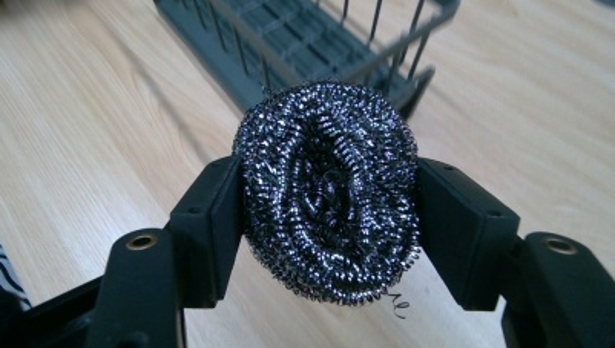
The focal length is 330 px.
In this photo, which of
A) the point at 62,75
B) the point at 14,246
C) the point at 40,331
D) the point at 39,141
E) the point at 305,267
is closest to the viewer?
the point at 40,331

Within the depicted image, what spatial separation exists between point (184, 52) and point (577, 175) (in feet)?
1.03

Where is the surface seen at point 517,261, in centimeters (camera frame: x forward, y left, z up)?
(7.0, -4.4, -1.8)

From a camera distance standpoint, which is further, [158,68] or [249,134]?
[158,68]

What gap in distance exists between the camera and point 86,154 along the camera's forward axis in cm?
24.2

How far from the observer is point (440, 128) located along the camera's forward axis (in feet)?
0.81

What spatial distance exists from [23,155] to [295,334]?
0.24m

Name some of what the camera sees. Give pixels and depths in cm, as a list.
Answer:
- basket (307,32): 24.4 cm

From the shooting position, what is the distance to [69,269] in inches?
8.15

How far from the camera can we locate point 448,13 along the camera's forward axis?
6.10 inches

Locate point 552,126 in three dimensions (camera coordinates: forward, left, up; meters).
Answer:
(0.249, -0.182, 0.035)

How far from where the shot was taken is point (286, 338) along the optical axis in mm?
189

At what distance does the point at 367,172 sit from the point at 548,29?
30.5 cm

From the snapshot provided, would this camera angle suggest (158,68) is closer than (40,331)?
No

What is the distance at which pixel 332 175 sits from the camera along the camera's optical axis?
93 millimetres

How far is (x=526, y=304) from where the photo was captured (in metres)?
0.07

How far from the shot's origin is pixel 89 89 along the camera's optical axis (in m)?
0.27

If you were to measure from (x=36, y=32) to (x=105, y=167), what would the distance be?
0.17m
